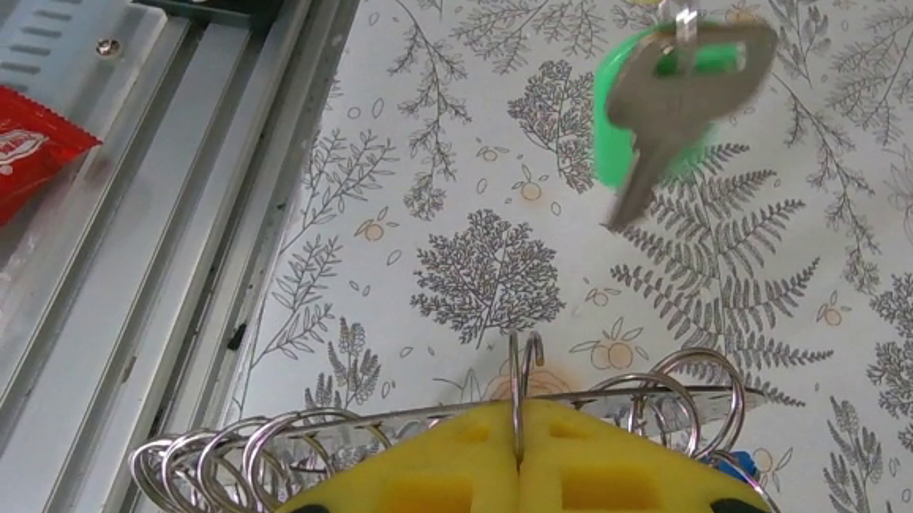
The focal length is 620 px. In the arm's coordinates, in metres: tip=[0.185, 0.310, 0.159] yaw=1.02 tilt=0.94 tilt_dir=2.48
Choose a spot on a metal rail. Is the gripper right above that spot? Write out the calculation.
Metal rail: pixel (117, 318)
Spot straight below the gripper: (453, 491)
Offset right in the picture ≈ -0.132 m
Offset up in the picture ≈ 0.060 m
Picture right, in the arm's axes = (cos(yaw), sin(yaw)) = (cos(1.02), sin(1.02)) = (0.523, 0.852)
Picture up, in the arm's axes = (-sin(yaw), cos(yaw)) = (-0.852, 0.523)
Move = offset right × picture right + offset up × picture up = -0.132 × (0.523, 0.852) + 0.060 × (-0.852, 0.523) = (-0.120, -0.081) m
Target = tip + move = (0.185, 0.310) + (-0.120, -0.081) = (0.065, 0.229) m
Length of the move = √((-0.120)² + (-0.081)²) = 0.145 m
Lined up (within 0.02 m)? 0.145 ≥ 0.02, so no
